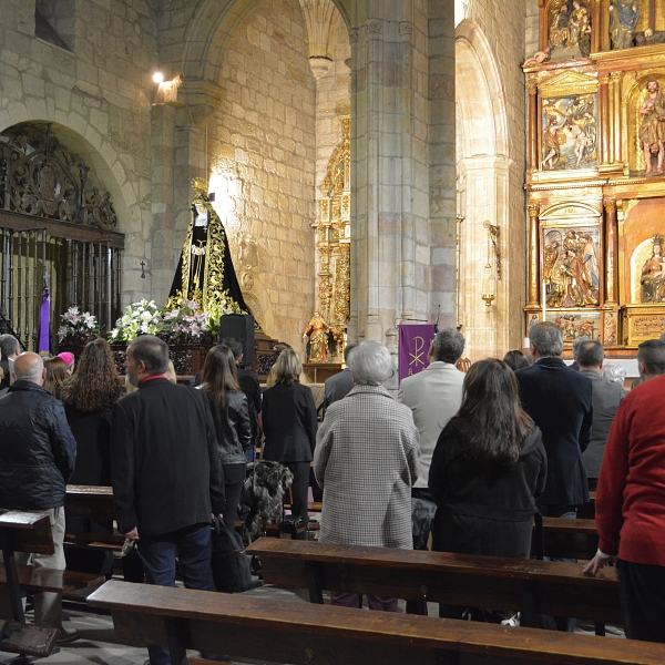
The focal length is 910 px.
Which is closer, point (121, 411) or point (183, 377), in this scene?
point (121, 411)

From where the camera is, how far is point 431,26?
12750mm

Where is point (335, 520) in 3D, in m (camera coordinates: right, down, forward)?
(0.01, 0.80, 3.89)

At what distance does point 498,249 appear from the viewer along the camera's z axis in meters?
19.0

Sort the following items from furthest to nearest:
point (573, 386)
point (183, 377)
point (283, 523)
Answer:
point (183, 377), point (283, 523), point (573, 386)

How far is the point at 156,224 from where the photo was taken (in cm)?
1435

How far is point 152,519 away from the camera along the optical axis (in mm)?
3828

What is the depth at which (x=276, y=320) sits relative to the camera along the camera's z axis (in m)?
17.2

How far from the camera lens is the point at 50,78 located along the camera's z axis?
12.4 metres

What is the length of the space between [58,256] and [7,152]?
176 cm

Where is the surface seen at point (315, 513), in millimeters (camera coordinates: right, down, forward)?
(-167, 1762, 8844)

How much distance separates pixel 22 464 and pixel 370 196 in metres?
7.99

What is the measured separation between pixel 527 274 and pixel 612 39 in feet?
17.3

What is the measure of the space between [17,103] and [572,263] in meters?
12.2

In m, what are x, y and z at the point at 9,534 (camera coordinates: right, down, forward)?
(-1.49, 0.93, 4.20)

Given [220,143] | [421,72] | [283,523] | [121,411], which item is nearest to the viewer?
[121,411]

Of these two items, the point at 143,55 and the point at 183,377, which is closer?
the point at 183,377

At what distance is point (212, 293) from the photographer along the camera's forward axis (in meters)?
12.4

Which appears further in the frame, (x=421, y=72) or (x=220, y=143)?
(x=220, y=143)

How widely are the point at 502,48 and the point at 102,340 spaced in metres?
16.0

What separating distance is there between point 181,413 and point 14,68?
30.9ft

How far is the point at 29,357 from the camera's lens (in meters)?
4.49

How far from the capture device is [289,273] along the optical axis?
58.5ft
